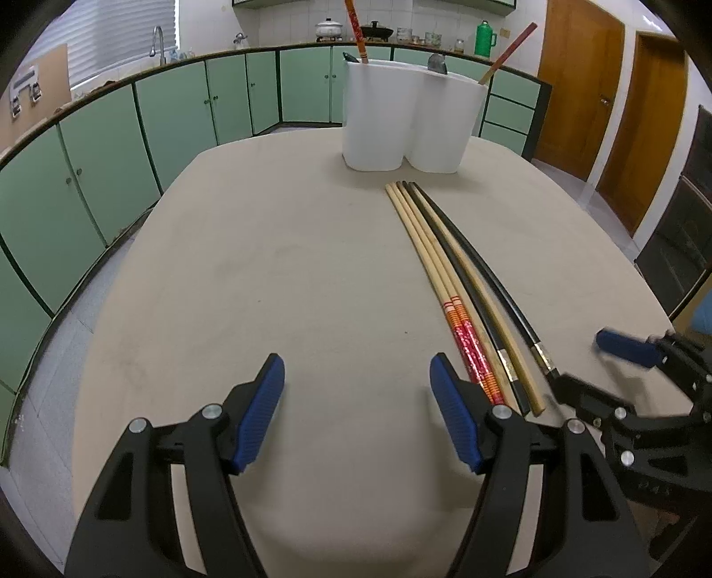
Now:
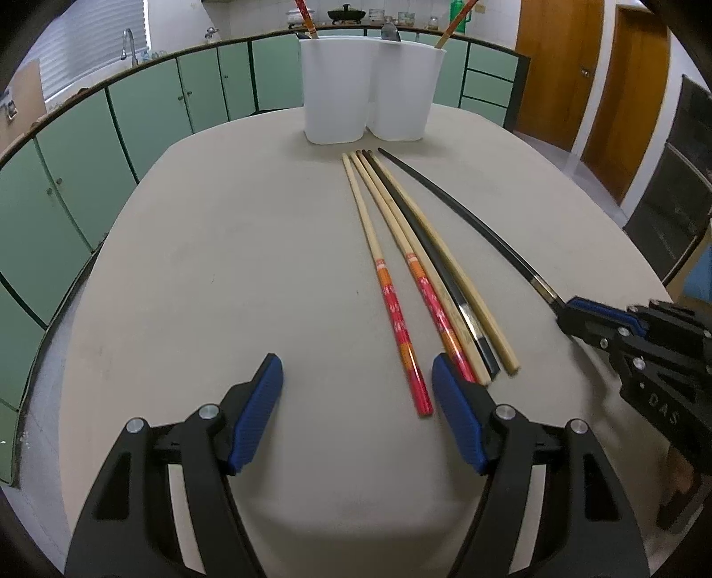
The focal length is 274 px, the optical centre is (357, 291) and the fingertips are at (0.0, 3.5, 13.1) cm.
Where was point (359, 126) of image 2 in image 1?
[399, 156]
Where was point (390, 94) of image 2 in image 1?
[431, 126]
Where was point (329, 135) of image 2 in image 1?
[369, 162]
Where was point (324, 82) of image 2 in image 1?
[371, 109]
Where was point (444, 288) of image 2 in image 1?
[485, 332]
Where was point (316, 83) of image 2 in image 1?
[361, 109]
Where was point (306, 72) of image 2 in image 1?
[353, 97]
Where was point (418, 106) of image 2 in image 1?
[457, 139]
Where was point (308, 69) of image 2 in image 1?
[355, 94]
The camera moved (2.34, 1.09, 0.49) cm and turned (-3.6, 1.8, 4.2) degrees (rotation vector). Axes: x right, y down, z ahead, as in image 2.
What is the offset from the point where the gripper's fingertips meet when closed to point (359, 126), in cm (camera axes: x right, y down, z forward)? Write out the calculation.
In image 1: (399, 156)
Lens distortion: too large to triangulate
Depth ≈ 26.0 cm
Right of the camera ≈ 0.2 cm
Down from the camera ≈ -18.0 cm
Offset = (right, down, depth) - fingertips = (0.2, -18.0, 26.0) - (0.0, 3.5, 13.1) = (0.2, -21.5, 12.9) cm
Between the fingers? no
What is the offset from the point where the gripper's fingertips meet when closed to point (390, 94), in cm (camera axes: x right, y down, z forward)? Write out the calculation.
In image 1: (431, 126)
Lens distortion: too large to triangulate
Depth ≈ 22.8 cm
Right of the camera ≈ 3.4 cm
Down from the camera ≈ -20.5 cm
Offset = (right, down, depth) - fingertips = (3.4, -20.5, 22.8) - (0.0, 3.5, 13.1) = (3.4, -24.0, 9.7) cm
Between the fingers? no
